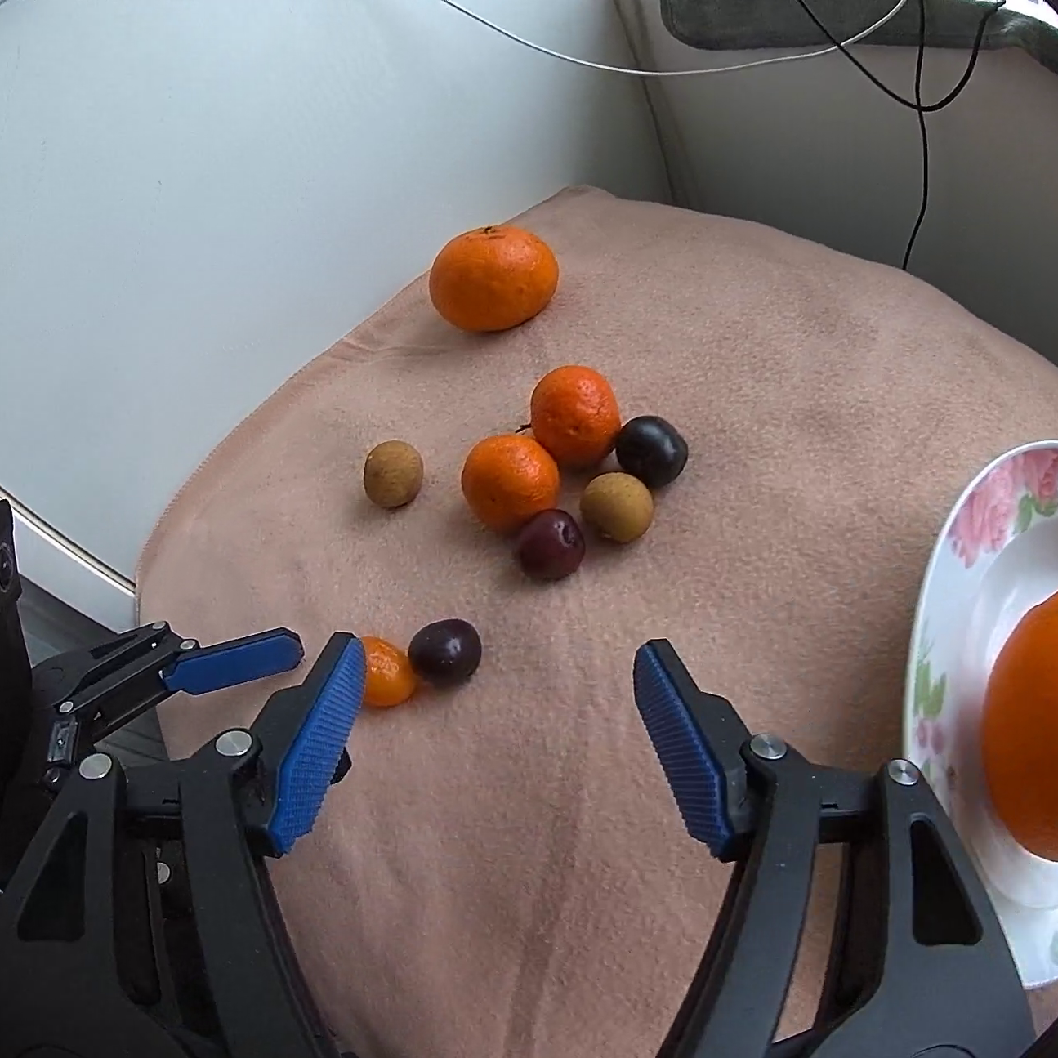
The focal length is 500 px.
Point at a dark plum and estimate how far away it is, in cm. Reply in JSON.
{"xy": [444, 654], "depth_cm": 15.9}
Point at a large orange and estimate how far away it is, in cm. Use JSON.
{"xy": [493, 278], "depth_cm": 24.2}
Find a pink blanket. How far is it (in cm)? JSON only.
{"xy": [502, 886], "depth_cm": 12.1}
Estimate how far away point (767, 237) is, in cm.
24.0
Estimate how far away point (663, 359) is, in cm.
21.7
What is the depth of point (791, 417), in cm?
17.4
